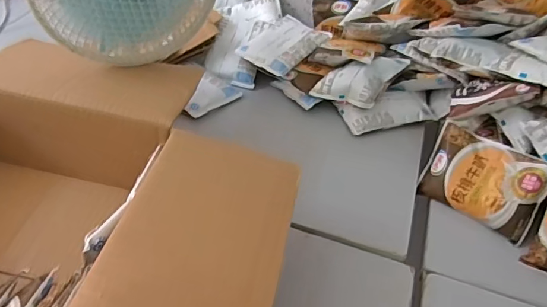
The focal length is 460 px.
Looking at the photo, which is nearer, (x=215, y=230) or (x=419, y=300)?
(x=215, y=230)

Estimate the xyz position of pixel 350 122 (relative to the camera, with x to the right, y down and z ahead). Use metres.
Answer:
(0.107, -0.046, 0.652)

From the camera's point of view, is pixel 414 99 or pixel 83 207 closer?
pixel 83 207

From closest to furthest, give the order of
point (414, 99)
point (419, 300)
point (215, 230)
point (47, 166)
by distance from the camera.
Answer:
point (215, 230) → point (419, 300) → point (47, 166) → point (414, 99)

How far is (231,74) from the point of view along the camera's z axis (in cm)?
71.9

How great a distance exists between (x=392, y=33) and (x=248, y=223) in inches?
17.10

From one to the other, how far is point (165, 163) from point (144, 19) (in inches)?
6.91

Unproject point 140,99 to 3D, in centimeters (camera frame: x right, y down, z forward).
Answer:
(-14.5, -6.0, 48.9)

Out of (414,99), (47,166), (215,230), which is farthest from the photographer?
(414,99)

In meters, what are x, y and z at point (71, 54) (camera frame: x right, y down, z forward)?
(-0.233, -0.115, 0.511)

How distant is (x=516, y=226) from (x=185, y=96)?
1.281 feet

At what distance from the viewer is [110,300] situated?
0.313 metres

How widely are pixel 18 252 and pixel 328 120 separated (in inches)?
16.59

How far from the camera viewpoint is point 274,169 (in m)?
0.431

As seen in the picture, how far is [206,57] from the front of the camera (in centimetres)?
73.7

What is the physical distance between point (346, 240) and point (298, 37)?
0.344 m

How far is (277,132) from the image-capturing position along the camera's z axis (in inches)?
25.37

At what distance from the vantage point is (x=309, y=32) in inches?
28.26

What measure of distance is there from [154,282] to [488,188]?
389mm

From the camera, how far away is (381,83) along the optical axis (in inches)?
25.89

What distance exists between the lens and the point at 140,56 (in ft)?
1.807

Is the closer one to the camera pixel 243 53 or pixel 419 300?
pixel 419 300

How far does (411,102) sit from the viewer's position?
674 mm
